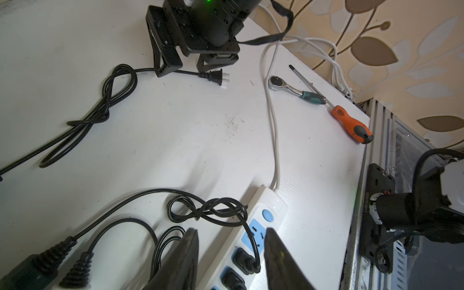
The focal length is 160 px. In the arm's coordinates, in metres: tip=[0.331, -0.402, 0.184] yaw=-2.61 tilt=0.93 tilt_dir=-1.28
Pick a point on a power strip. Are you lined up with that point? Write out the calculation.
Power strip: at (268, 208)
Where the gripper would land if lowered straight down: (197, 227)
Offset right in the picture ~ 0.101 m
Offset up in the picture ~ 0.024 m
Picture right, in the arm's axes = (cos(yaw), sin(yaw)) = (cos(-2.61), sin(-2.61)) = (-0.862, -0.507)
Picture up, in the arm's axes = (-sin(yaw), cos(yaw)) = (0.507, -0.862)
Move = offset right * picture right + offset up * picture up = 0.101 * (-0.862, -0.507) + 0.024 * (0.507, -0.862) = (-0.075, -0.072) m
Goal = tip + move = (0.331, -0.402) + (-0.075, -0.072) = (0.256, -0.474) m
Distance to move = sqrt((-0.075)**2 + (-0.072)**2) = 0.104 m
Lined up (within 0.02 m)? 0.104 >= 0.02, so no
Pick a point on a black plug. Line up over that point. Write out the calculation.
Black plug: at (215, 76)
Where the gripper would land if lowered straight down: (197, 227)
Offset right in the picture ~ 0.010 m
Offset up in the picture ~ 0.253 m
Picture right, in the arm's axes = (cos(yaw), sin(yaw)) = (cos(-2.61), sin(-2.61)) = (-0.862, -0.507)
Picture up, in the arm's axes = (-sin(yaw), cos(yaw)) = (0.507, -0.862)
Move = offset right * picture right + offset up * picture up = 0.010 * (-0.862, -0.507) + 0.253 * (0.507, -0.862) = (0.120, -0.223) m
Goal = tip + move = (0.331, -0.402) + (0.120, -0.223) = (0.451, -0.625) m
Distance to move = sqrt(0.120**2 + (-0.223)**2) = 0.253 m
Lined up before moving (within 0.02 m)? 0.253 >= 0.02, so no
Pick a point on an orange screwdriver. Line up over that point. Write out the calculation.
Orange screwdriver: at (356, 129)
Where the gripper would land if lowered straight down: (197, 227)
Offset right in the picture ~ 0.344 m
Offset up in the picture ~ 0.189 m
Picture right, in the arm's axes = (cos(yaw), sin(yaw)) = (cos(-2.61), sin(-2.61)) = (-0.862, -0.507)
Picture up, in the arm's axes = (-sin(yaw), cos(yaw)) = (0.507, -0.862)
Move = offset right * picture right + offset up * picture up = 0.344 * (-0.862, -0.507) + 0.189 * (0.507, -0.862) = (-0.201, -0.337) m
Goal = tip + move = (0.331, -0.402) + (-0.201, -0.337) = (0.130, -0.739) m
Distance to move = sqrt((-0.201)**2 + (-0.337)**2) = 0.392 m
Lined up before moving (within 0.02 m)? 0.392 >= 0.02, so no
